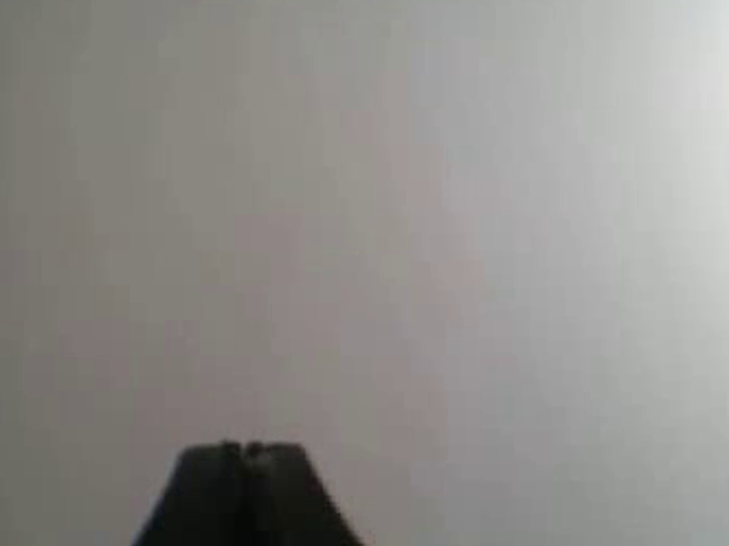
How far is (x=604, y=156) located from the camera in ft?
1.94

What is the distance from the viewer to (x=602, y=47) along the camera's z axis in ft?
2.03

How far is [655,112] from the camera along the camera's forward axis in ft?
2.05

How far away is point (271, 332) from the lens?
1.457 ft

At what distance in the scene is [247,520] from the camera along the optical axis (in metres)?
0.10

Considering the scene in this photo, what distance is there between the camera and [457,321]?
0.50m

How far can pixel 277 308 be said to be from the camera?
449mm

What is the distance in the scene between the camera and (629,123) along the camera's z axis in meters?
0.61
